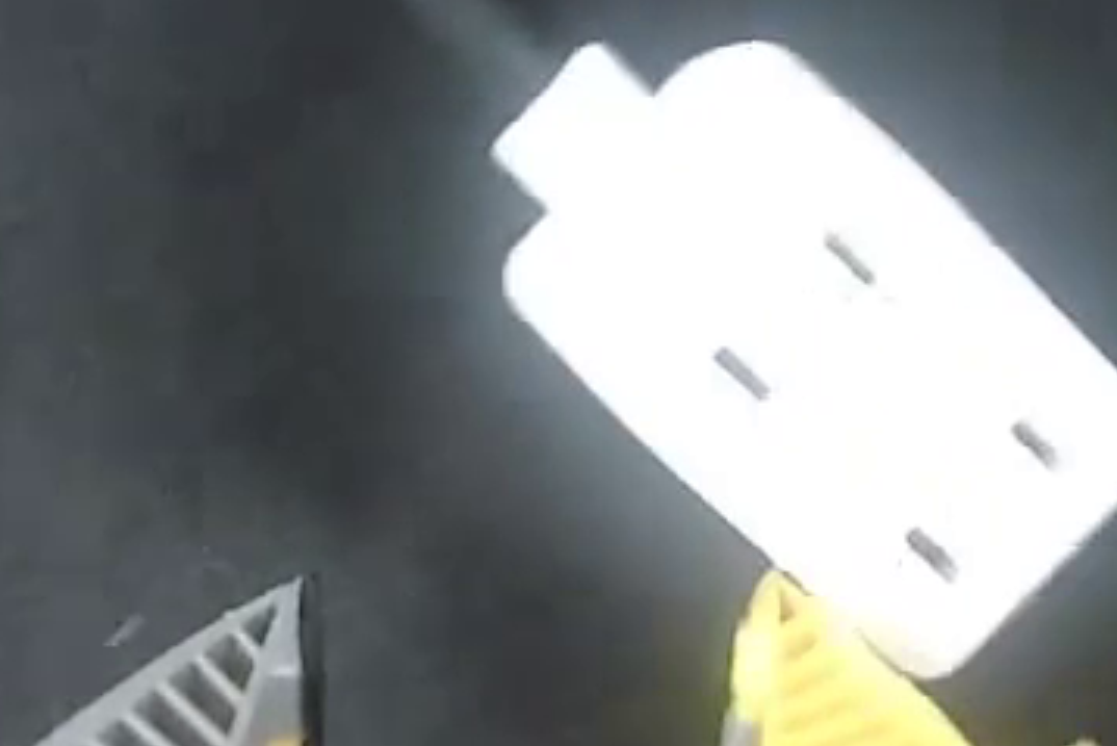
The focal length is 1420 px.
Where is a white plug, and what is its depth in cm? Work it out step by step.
Pixel: (747, 273)
Opposite edges: (556, 78), (1050, 573)
Size in the image = sqrt((1050 - 556)^2 + (573 - 78)^2) = 699 px
Physical size: about 6.7 cm
Depth = focal length * physical size / size in the image = 1420 * 6.7 / 699 = 13.6 cm
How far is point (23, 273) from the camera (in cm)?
13.3
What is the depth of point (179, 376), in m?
0.135
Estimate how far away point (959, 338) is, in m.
0.133
